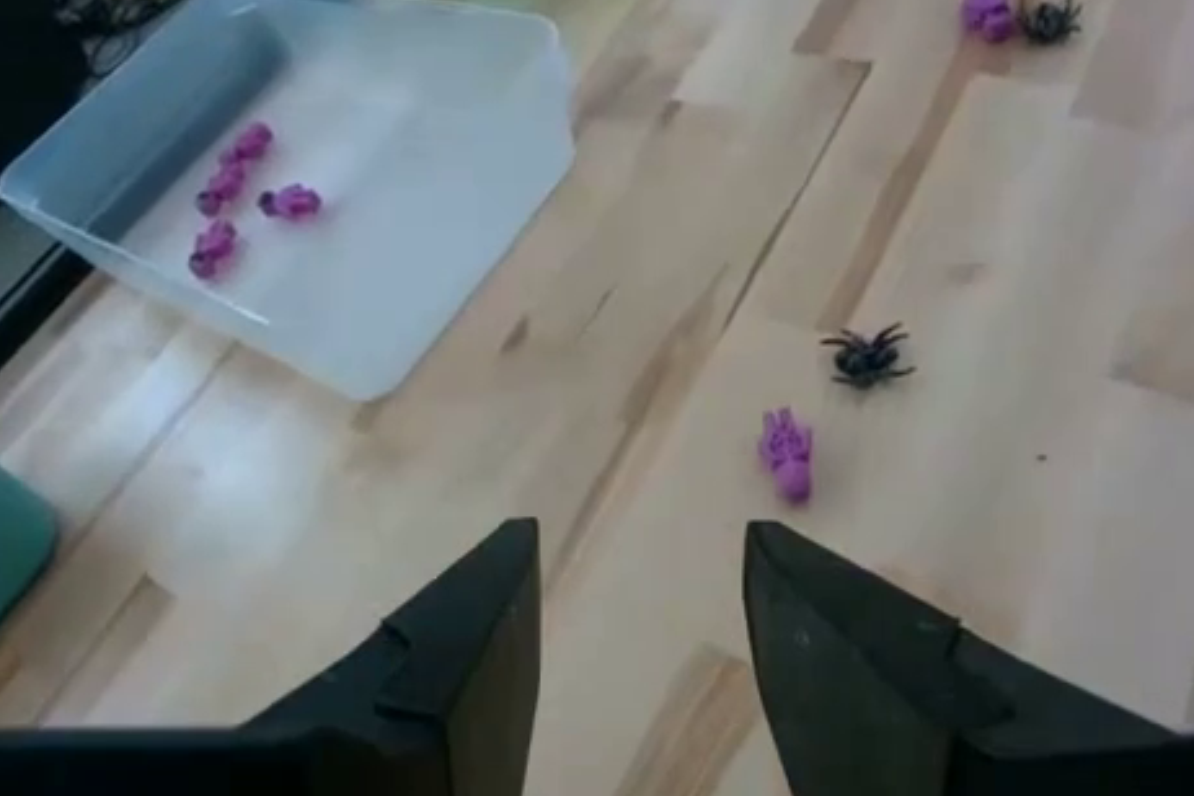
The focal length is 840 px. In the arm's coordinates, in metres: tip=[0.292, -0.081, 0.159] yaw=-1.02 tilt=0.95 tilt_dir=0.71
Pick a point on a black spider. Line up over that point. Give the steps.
Black spider: pixel (867, 355)
Going straight down, the gripper lands at: (728, 785)
Error right in the picture ≈ 0.065 m
Error up in the picture ≈ 0.143 m
Picture right, in the arm's axes = (cos(yaw), sin(yaw)) = (cos(-1.02), sin(-1.02)) = (0.523, -0.852)
Picture up, in the arm's axes = (-sin(yaw), cos(yaw)) = (0.852, 0.523)
Move = error right · picture right + error up · picture up = 0.065 · (0.523, -0.852) + 0.143 · (0.852, 0.523) = (0.156, 0.019) m
Goal = tip + move = (0.292, -0.081) + (0.156, 0.019) = (0.448, -0.062) m
Length of the move = √(0.156² + 0.019²) = 0.157 m
Lined up before moving (within 0.02 m)? 0.157 ≥ 0.02, so no
